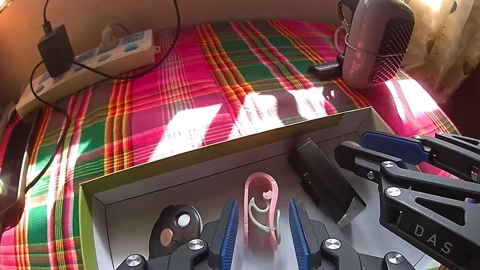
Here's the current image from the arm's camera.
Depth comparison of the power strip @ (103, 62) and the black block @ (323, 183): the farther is the power strip.
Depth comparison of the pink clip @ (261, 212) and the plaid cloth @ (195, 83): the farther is the plaid cloth.
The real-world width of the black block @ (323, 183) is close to 0.027 meters.
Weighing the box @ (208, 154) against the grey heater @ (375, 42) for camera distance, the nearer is the box.
